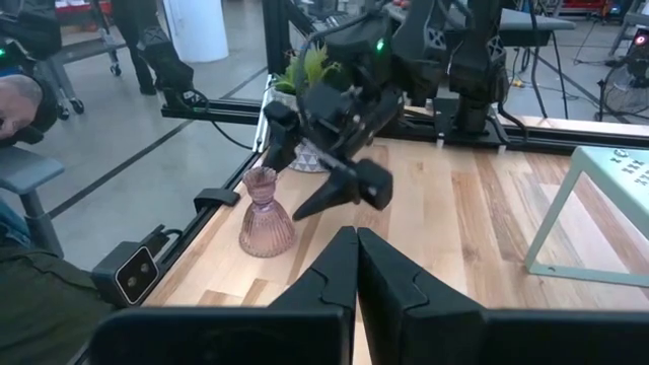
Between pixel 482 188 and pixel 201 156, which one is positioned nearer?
pixel 482 188

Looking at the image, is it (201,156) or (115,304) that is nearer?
(115,304)

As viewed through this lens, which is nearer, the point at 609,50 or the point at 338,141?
the point at 338,141

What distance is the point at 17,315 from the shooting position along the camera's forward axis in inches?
22.29

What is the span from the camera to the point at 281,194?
48.3 centimetres

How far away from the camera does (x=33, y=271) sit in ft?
2.117

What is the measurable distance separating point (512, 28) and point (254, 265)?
0.963 meters

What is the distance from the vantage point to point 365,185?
0.358 metres

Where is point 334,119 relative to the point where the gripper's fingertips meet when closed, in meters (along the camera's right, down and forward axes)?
(0.000, -0.087, 0.242)

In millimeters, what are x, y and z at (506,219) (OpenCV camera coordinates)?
(241, 47, 434)

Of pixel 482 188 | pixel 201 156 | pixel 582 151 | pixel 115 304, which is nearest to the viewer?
pixel 582 151

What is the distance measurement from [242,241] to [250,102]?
427mm

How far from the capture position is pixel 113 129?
8.754 feet

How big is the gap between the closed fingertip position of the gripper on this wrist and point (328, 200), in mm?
263

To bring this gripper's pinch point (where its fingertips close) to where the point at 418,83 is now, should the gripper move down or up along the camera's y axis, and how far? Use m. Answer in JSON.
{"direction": "up", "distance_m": 0.138}

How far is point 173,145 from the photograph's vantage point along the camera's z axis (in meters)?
2.437

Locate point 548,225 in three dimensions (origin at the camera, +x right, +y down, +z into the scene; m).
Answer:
(0.220, 0.041, 0.322)

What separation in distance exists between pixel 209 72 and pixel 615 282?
3.932m

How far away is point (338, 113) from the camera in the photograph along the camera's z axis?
0.349 metres

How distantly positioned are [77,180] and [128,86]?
199.4cm

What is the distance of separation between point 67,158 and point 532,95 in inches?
154.17

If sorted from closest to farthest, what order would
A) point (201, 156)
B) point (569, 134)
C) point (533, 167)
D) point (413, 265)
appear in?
point (413, 265) < point (533, 167) < point (569, 134) < point (201, 156)

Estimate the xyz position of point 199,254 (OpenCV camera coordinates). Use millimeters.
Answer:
(-145, 83, 380)

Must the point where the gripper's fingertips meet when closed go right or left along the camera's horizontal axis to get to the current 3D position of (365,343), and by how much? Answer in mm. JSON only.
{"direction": "right", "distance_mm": 26}

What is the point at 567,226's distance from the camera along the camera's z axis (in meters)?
0.422

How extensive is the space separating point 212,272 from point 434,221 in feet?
0.917

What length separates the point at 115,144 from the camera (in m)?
2.443
